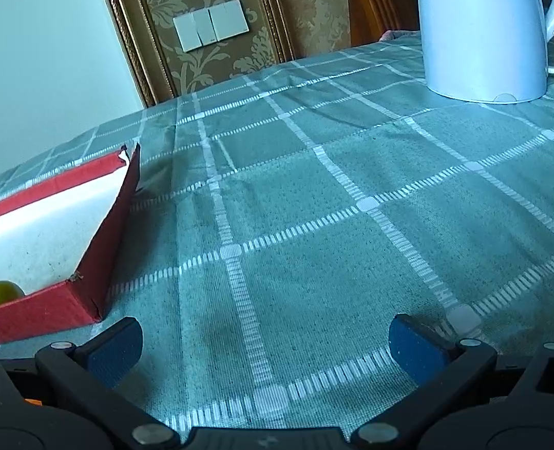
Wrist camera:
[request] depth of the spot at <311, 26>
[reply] 98.3 cm
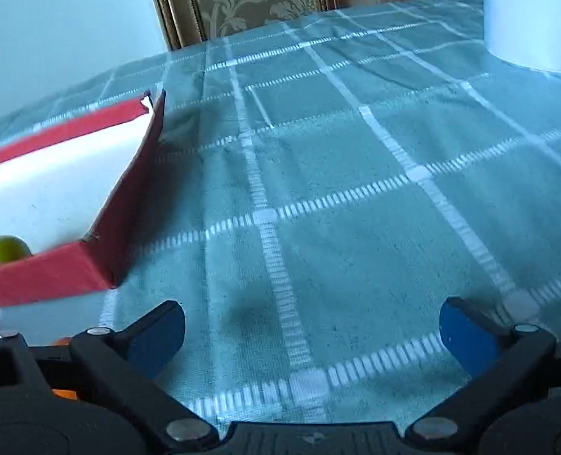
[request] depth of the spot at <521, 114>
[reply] 25.7 cm
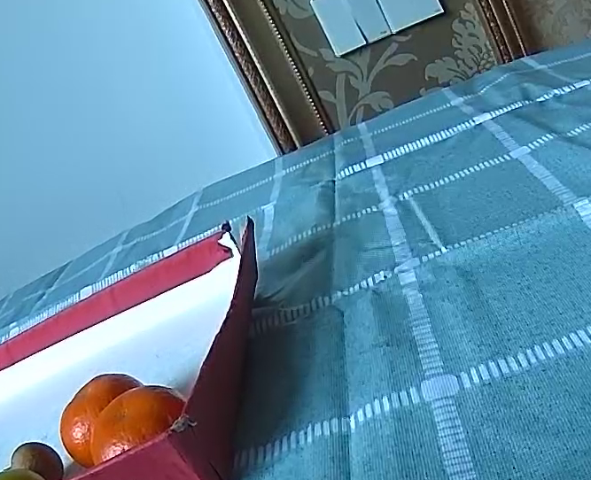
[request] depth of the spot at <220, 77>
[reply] 93.3 cm
